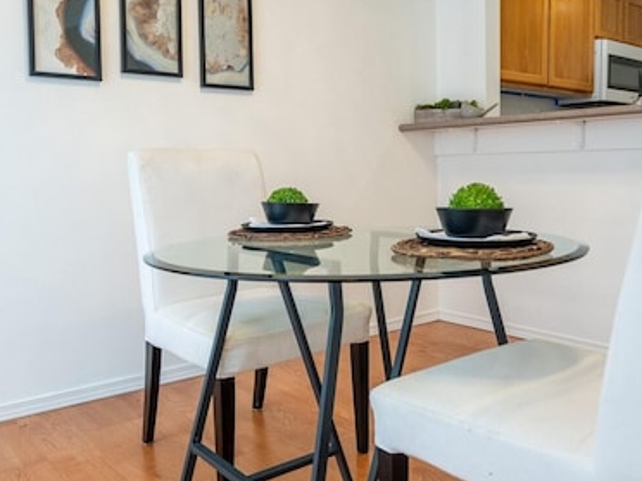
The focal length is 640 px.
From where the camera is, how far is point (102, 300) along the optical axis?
262cm

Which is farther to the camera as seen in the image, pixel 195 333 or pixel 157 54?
pixel 157 54

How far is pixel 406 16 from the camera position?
11.0ft

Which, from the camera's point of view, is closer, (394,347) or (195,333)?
(195,333)

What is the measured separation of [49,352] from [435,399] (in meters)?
1.86

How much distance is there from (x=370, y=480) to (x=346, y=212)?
1789mm

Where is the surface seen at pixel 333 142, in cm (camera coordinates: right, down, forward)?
(7, -49, 317)

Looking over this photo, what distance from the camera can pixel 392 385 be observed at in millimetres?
1156

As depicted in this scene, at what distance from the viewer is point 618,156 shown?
8.69 ft

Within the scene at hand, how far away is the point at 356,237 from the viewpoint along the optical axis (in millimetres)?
1765

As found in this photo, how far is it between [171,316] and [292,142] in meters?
1.32

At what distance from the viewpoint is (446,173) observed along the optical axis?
11.6 ft

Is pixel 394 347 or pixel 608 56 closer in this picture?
pixel 394 347

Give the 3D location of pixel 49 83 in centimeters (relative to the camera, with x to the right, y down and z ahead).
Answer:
(-97, -57, 242)

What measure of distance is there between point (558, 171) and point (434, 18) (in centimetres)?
120

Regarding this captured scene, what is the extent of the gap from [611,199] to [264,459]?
1.81 meters

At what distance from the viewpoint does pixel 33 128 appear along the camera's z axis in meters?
2.41

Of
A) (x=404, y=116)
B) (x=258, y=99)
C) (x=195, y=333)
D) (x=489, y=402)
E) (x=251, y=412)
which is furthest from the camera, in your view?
(x=404, y=116)

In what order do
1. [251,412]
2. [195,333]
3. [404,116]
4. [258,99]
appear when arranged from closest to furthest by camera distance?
[195,333]
[251,412]
[258,99]
[404,116]

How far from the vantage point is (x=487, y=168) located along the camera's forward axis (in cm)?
326

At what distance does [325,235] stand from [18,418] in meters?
1.41

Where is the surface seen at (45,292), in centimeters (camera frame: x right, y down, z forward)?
(-98, 18, 249)

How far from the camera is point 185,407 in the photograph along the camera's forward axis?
2.48m
